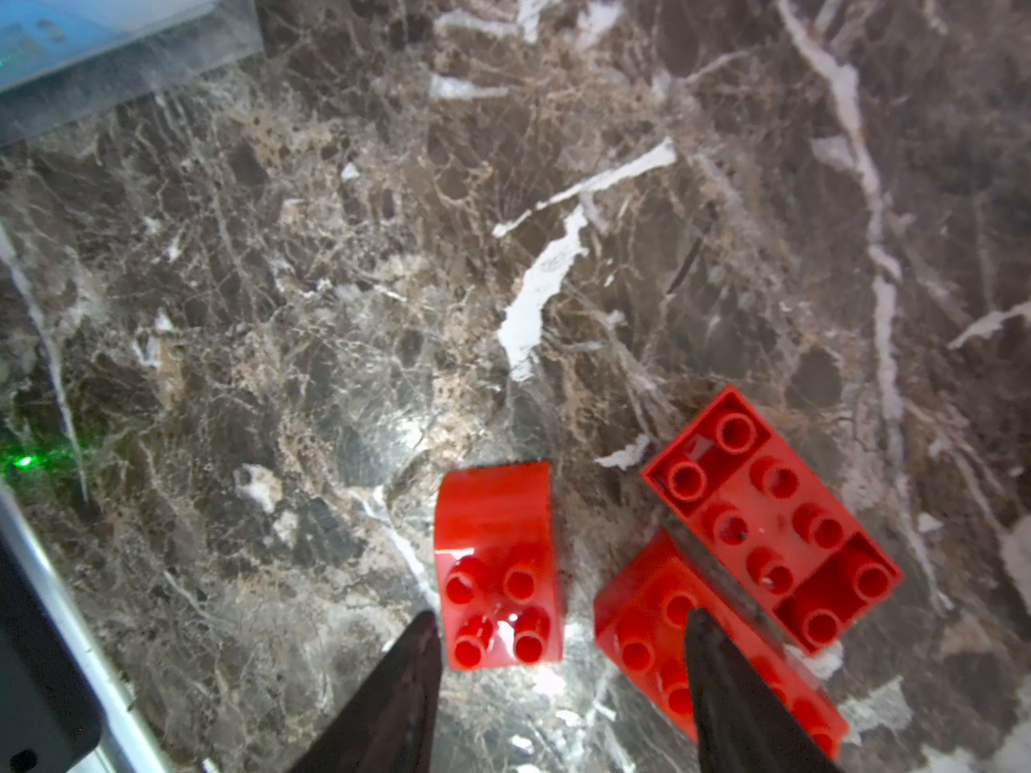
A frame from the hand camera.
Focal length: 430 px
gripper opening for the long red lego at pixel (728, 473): 1.2 inches
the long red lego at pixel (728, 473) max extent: 2.4 inches
